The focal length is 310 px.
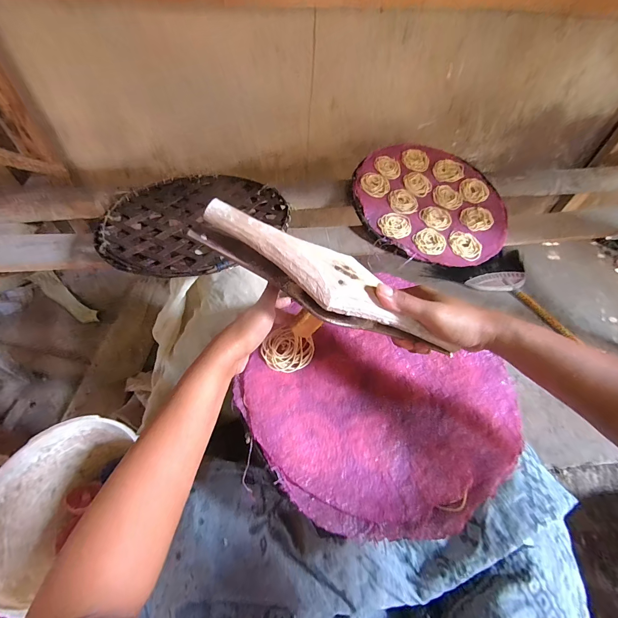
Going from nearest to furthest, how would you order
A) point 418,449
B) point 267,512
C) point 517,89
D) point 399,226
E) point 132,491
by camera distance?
point 132,491 < point 418,449 < point 267,512 < point 399,226 < point 517,89

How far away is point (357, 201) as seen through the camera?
0.69 metres

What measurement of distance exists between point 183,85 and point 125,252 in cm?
56.9

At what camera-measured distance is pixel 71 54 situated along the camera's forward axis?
711 millimetres

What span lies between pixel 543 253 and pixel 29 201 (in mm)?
1569

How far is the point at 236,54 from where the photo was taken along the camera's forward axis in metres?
0.75

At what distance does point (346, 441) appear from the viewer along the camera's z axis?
1.192 ft

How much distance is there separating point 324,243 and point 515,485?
522 mm

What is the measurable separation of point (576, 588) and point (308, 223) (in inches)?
40.51

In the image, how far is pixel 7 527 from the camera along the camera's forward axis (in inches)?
18.13

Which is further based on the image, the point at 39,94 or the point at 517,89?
the point at 517,89

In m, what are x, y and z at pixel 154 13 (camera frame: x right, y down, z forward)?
(-0.338, -0.647, 0.676)

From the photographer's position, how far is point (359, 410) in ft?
1.28

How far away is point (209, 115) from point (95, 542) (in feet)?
3.15

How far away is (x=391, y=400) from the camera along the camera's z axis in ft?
1.32

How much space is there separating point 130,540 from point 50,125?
3.474ft

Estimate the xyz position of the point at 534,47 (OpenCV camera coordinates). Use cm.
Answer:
(57.2, -66.2, 78.3)

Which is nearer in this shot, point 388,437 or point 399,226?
point 388,437

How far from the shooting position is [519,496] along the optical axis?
0.41 m

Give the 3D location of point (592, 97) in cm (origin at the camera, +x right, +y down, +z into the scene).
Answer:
(80.7, -60.1, 87.8)

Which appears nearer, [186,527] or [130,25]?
[186,527]

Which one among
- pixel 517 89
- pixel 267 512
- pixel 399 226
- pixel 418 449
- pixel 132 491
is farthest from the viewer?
pixel 517 89

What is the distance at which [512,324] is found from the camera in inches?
11.55
